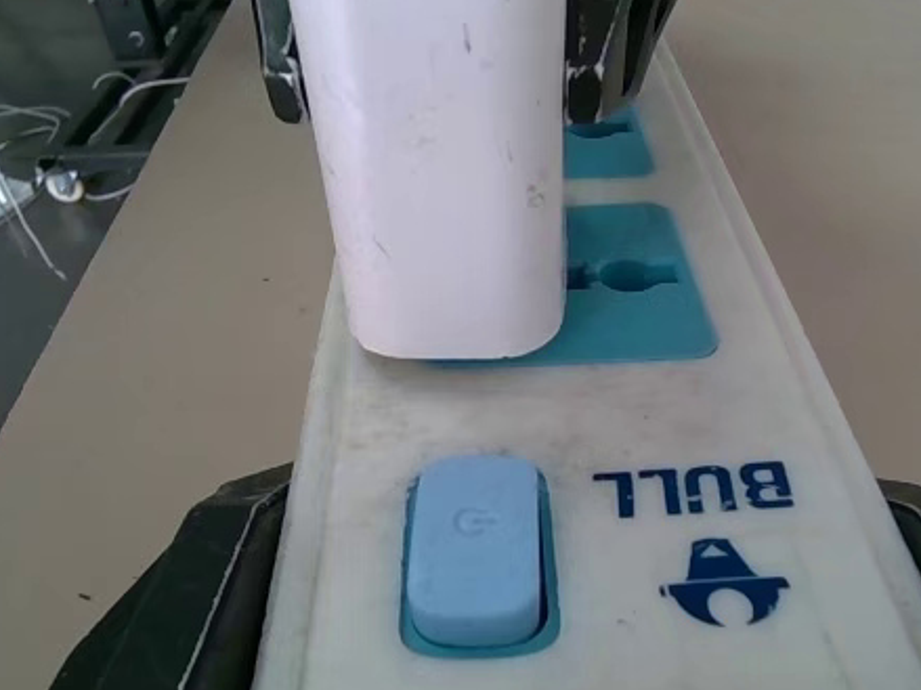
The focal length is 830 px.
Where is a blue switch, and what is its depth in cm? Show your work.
Pixel: (475, 535)
Opposite edges: (408, 551), (542, 551)
Size in pixels = 542 − 408 = 134 px
Physical size ≈ 1.1 cm
Distance from the camera = focal length × physical size ÷ size in pixels = 830 × 1.1 ÷ 134 = 6.8 cm
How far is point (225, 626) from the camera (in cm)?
6.7
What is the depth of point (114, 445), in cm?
13.3
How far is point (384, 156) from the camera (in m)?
0.07
